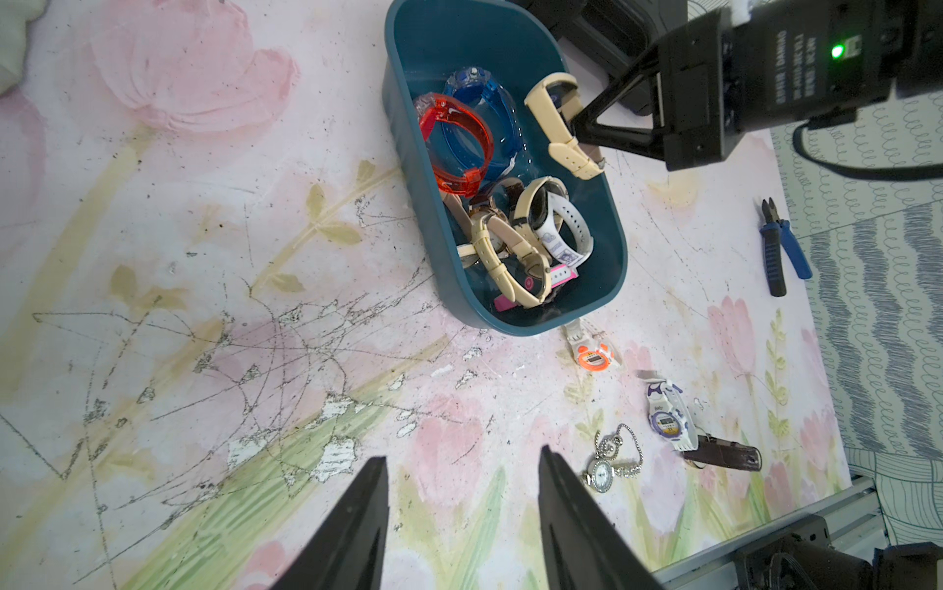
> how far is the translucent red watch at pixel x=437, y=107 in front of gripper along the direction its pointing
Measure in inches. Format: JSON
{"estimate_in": 9.0}
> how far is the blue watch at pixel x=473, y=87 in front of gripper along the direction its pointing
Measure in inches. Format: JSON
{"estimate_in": 10.5}
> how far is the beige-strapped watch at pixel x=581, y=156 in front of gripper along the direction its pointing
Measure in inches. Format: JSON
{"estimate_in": 7.6}
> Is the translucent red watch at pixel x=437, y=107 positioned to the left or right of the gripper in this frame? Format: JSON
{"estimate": "left"}
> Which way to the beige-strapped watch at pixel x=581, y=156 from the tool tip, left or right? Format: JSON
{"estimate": "right"}
